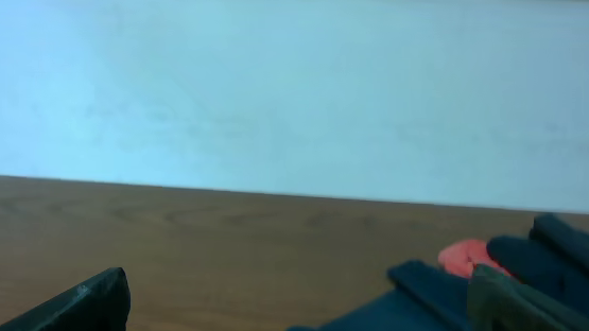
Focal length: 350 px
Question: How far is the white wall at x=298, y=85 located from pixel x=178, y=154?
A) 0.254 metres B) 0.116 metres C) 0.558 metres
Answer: A

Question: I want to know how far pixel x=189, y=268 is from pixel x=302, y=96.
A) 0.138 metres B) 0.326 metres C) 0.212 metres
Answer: B

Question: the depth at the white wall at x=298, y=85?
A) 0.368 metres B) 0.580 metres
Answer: B

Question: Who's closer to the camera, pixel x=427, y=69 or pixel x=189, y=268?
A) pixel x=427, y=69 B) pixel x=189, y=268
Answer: B

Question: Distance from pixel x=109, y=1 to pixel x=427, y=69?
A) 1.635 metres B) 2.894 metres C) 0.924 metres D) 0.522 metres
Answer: D

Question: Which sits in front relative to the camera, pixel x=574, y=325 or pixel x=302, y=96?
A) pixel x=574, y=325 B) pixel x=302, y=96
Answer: A

